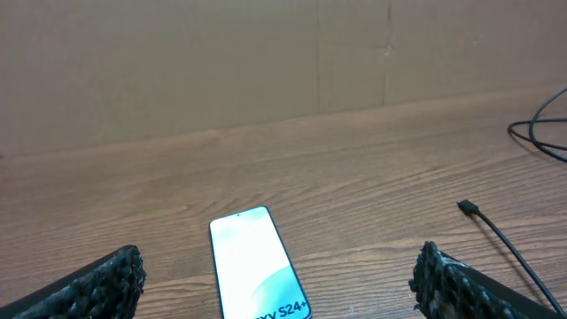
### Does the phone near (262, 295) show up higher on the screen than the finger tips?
no

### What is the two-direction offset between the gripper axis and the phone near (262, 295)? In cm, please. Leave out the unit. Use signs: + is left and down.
1.9, 15.2

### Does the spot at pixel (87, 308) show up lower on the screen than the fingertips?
yes

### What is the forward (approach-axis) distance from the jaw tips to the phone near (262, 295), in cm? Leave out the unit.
10.9

